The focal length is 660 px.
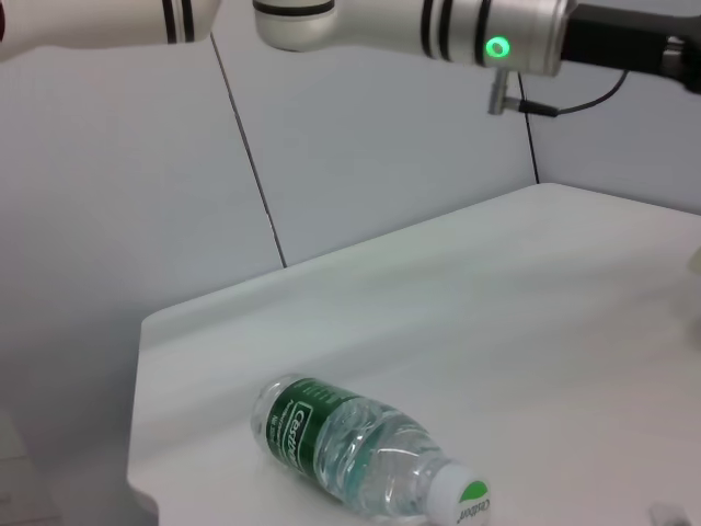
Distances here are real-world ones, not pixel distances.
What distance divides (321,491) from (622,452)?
0.604 feet

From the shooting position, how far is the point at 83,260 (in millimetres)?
826

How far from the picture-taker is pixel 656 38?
0.397 metres

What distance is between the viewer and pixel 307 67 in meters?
0.849

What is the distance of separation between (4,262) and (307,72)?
0.434 m

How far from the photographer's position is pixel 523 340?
547 millimetres

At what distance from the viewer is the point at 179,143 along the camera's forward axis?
0.827 m

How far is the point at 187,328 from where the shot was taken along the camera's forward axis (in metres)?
0.777

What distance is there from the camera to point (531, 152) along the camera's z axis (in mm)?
984

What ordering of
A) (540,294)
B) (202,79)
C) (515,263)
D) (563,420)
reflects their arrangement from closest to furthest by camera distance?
(563,420) → (540,294) → (515,263) → (202,79)

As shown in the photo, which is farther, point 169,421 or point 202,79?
point 202,79

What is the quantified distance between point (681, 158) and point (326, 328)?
416mm

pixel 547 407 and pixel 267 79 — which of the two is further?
pixel 267 79

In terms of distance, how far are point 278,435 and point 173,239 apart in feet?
1.626

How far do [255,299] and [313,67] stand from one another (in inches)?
12.04

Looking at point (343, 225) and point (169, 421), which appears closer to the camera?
point (169, 421)

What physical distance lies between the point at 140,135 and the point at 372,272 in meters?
0.327

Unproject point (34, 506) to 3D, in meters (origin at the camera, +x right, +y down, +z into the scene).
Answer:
(-0.502, 0.376, 1.039)

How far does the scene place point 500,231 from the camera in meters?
0.818

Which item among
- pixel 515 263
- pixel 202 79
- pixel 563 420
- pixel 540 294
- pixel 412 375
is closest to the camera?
pixel 563 420

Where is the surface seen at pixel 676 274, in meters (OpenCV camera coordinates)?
(0.280, 0.009, 0.588)

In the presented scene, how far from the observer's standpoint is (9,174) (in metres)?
0.775

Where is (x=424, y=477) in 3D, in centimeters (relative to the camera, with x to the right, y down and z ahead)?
(3.5, 11.1, 34.7)
